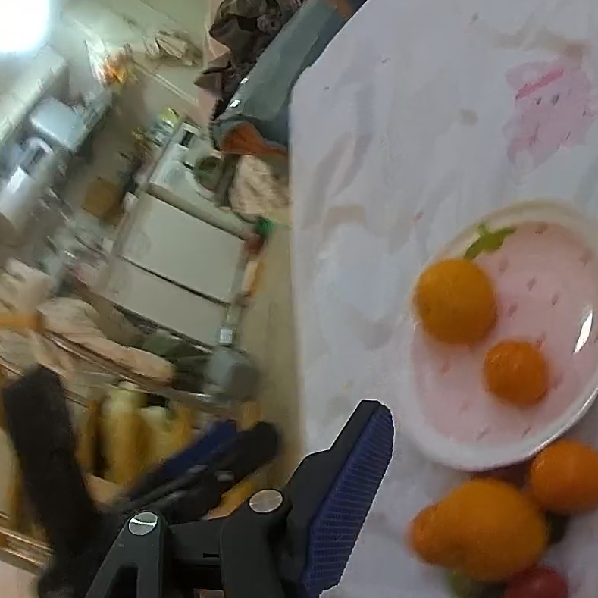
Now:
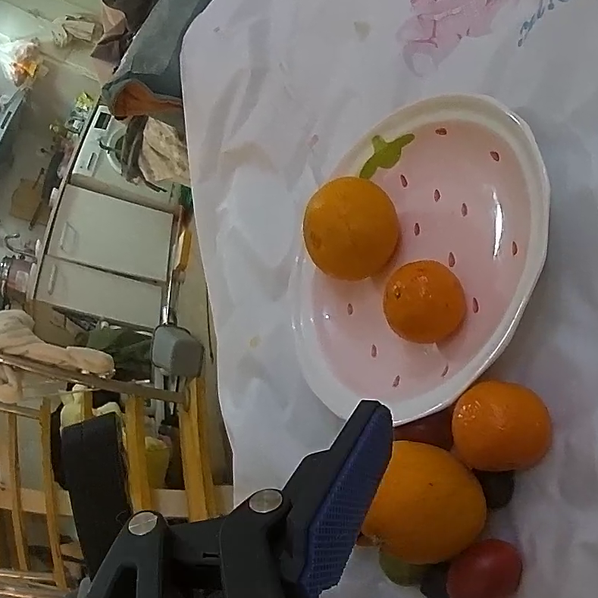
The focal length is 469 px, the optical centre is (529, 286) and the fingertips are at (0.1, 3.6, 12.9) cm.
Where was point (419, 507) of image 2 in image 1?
[489, 535]
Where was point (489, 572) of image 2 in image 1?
[538, 592]
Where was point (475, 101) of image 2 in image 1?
[572, 210]
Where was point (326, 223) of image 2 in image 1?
[436, 295]
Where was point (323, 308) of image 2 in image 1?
[422, 365]
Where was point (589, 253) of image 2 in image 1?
out of view
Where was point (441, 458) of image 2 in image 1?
[511, 498]
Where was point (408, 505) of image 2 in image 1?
[477, 532]
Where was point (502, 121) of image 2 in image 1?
[594, 230]
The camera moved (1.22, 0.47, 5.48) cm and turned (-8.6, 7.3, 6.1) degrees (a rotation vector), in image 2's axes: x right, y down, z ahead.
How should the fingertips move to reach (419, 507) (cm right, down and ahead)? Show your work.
Same point in image 1: (489, 535)
Lens distortion: too large to triangulate
Depth ≈ 17.4 cm
Right of the camera ≈ -4.5 cm
Down from the camera ≈ 9.1 cm
Offset = (right, down, depth) − fingertips = (-4.5, 9.1, 17.4) − (0.1, 3.6, 12.9) = (-4.6, 5.5, 4.5) cm
Would closing now pinch that exact spot? no
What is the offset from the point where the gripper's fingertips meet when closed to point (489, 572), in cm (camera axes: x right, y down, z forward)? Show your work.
Same point in image 1: (538, 592)
Lens distortion: too large to triangulate
Depth ≈ 17.6 cm
Right of the camera ≈ -1.7 cm
Down from the camera ≈ 12.5 cm
Offset = (right, down, depth) − fingertips = (-1.7, 12.5, 17.6) − (0.1, 3.6, 12.9) = (-1.8, 8.9, 4.7) cm
Would closing now pinch that exact spot? no
